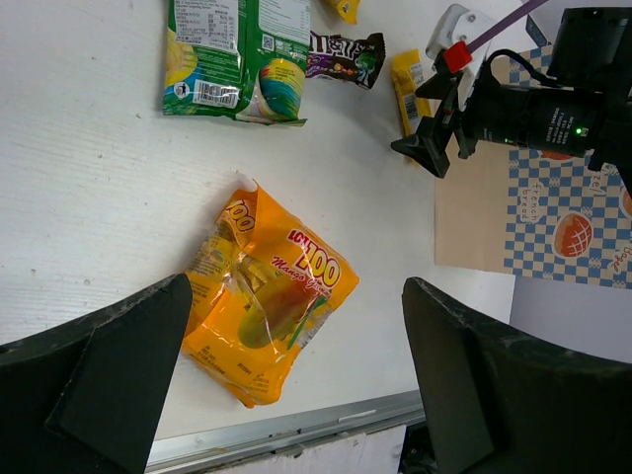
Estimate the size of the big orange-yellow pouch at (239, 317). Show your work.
Physical size ≈ 14.2 cm
Endpoints: (204, 370), (304, 225)
Size in pixels = √((304 − 204)² + (370 − 225)²) = 176 px
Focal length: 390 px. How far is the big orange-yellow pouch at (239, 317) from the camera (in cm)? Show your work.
Distance from the camera = focal length × physical size / size in pixels = 390 × 14.2 / 176 = 31.5 cm
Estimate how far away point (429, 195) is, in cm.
56.3
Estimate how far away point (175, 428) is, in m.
0.342
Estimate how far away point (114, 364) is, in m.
0.093
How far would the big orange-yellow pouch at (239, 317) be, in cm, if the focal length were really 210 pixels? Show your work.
Distance from the camera = focal length × physical size / size in pixels = 210 × 14.2 / 176 = 16.9 cm
